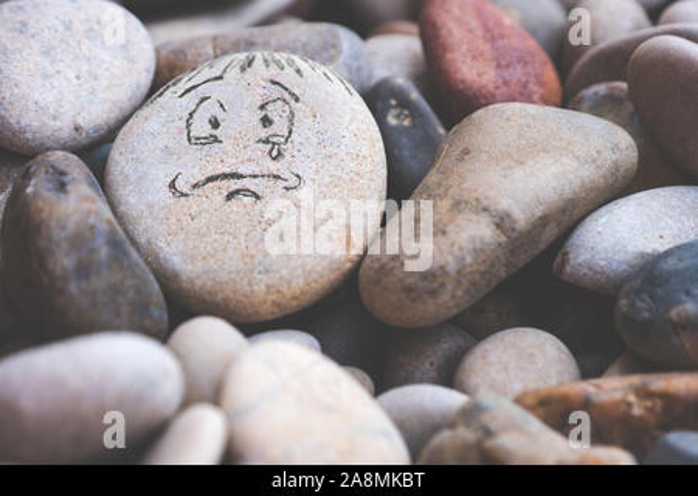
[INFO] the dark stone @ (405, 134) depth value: 241 mm.
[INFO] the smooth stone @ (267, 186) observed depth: 215 mm.
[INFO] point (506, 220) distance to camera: 206 mm.
